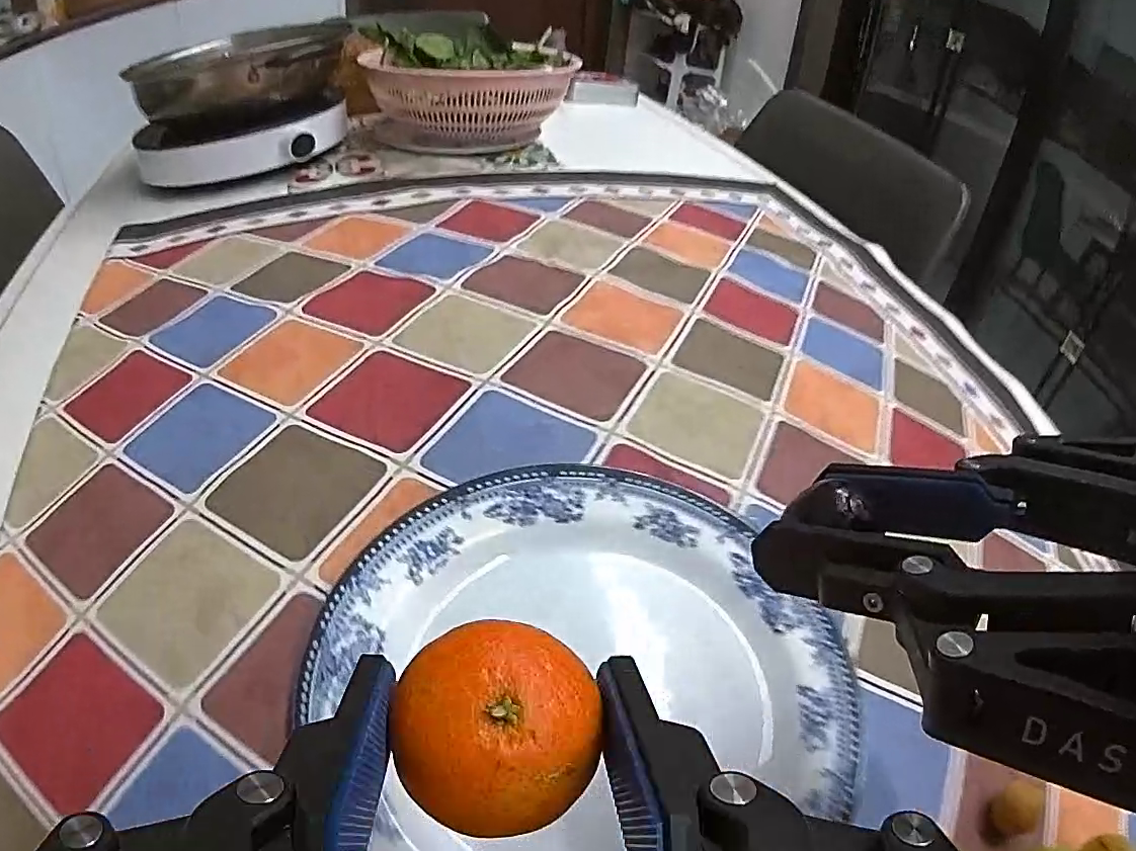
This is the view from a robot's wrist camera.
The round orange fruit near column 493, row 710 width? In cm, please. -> 3.5 centimeters.
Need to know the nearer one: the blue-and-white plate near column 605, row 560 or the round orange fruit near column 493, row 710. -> The round orange fruit.
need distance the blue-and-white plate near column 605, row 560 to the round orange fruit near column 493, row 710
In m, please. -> 0.180 meters.
